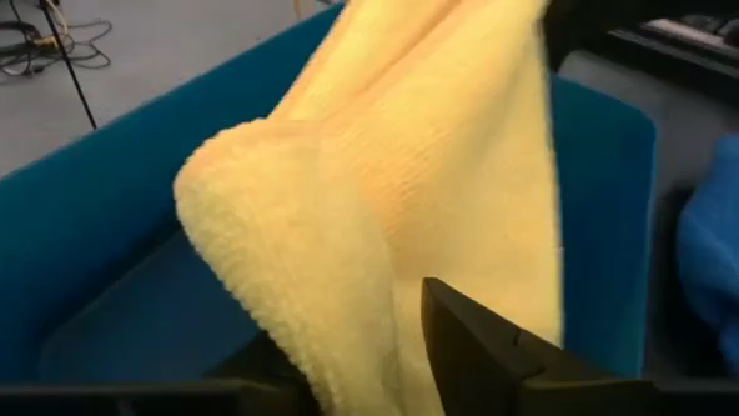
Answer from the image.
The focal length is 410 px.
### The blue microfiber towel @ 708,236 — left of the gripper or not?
nope

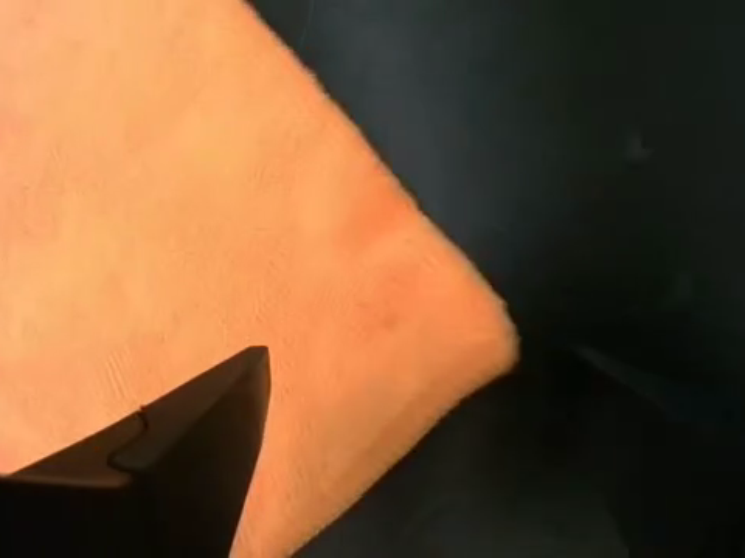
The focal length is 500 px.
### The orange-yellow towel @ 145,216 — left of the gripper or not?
yep

